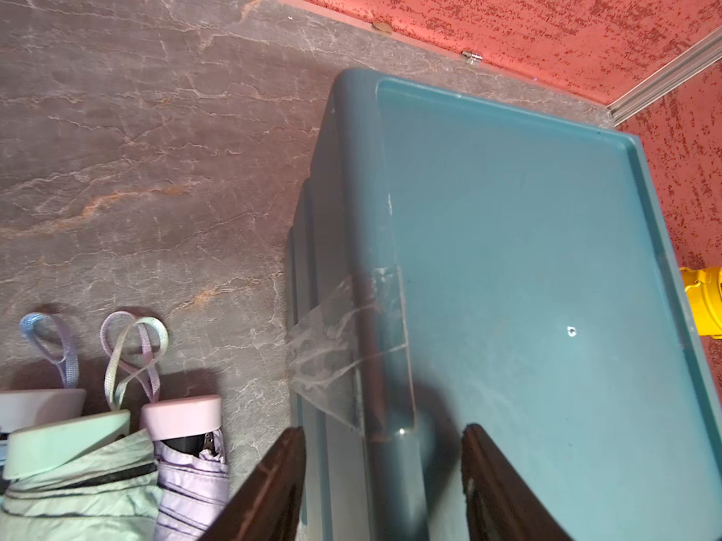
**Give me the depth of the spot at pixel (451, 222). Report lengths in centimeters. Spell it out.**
twelve centimetres

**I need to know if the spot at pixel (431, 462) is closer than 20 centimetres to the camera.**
yes

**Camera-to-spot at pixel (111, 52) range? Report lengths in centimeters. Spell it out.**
thirty-one centimetres

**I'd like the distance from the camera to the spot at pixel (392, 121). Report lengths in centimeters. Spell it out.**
twelve centimetres

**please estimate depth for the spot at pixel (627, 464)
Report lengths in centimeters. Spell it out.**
twelve centimetres

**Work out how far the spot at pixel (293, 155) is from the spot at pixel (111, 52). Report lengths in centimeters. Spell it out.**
nineteen centimetres

